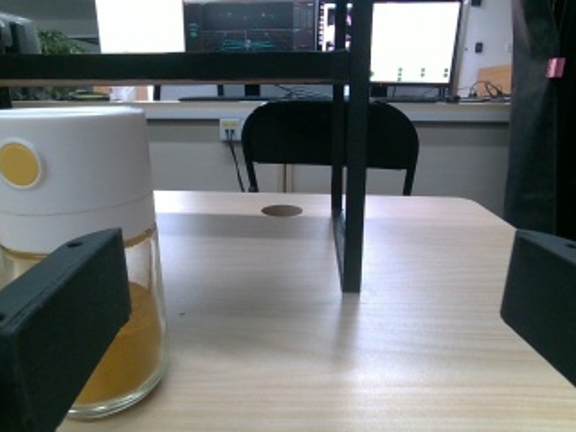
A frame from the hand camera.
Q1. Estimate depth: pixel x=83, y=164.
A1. Pixel x=83, y=164 sits about 15.6 centimetres away.

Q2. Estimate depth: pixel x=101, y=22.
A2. Pixel x=101, y=22 sits about 370.5 centimetres away.

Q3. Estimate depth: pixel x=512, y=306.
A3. Pixel x=512, y=306 sits about 9.4 centimetres away.

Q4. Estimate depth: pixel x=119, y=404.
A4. Pixel x=119, y=404 sits about 18.7 centimetres away.

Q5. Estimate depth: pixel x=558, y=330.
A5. Pixel x=558, y=330 sits about 8.1 centimetres away.

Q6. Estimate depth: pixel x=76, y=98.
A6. Pixel x=76, y=98 sits about 171.5 centimetres away.

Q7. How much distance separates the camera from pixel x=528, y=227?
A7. Pixel x=528, y=227 sits about 127.5 centimetres away.

